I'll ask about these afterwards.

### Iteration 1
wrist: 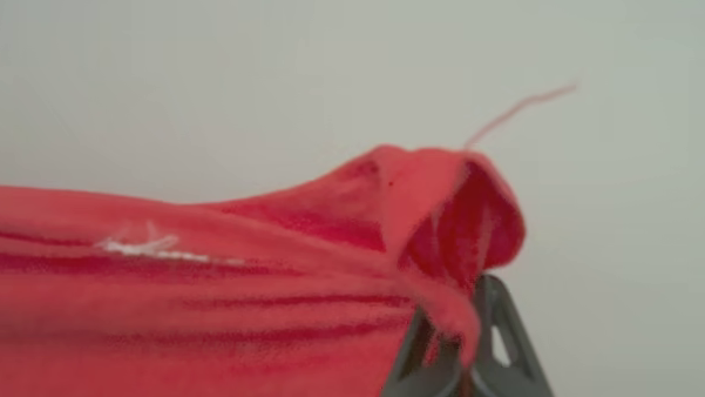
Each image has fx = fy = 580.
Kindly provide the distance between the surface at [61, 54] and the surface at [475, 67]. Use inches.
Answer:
9.7 inches

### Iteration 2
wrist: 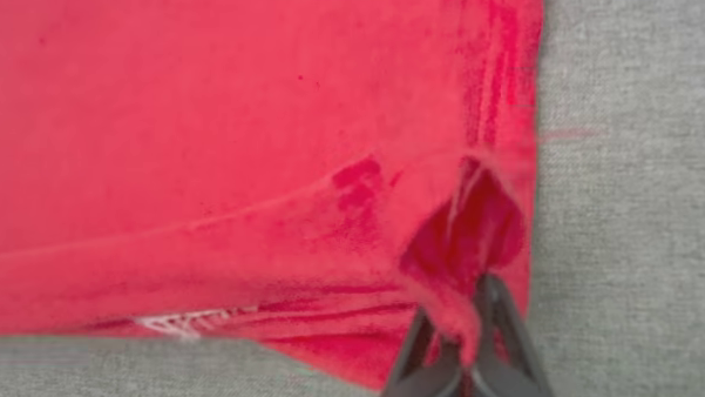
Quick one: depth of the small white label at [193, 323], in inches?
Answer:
7.0 inches
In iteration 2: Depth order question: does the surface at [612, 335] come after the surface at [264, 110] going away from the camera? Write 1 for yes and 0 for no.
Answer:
0
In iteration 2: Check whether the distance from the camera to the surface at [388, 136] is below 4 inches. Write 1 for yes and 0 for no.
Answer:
0

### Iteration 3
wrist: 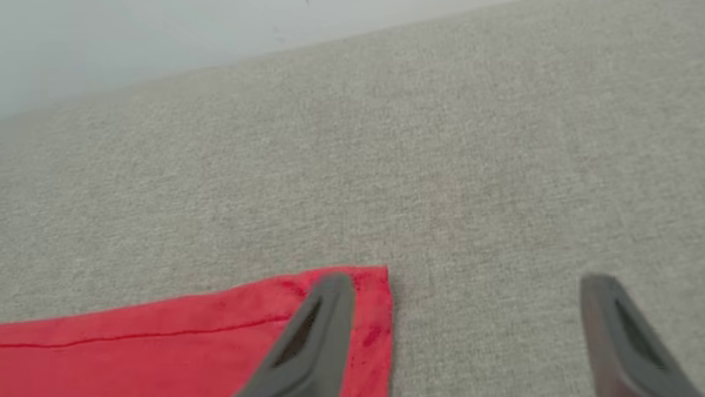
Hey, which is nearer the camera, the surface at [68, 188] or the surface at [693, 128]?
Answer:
The surface at [693, 128]
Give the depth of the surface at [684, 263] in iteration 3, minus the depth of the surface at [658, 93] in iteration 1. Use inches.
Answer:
-4.1 inches
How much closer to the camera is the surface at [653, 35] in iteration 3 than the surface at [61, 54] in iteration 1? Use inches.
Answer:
3.9 inches
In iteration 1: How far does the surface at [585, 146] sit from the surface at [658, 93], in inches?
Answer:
1.8 inches
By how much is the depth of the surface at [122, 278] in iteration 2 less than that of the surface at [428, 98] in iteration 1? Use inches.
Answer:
5.8 inches
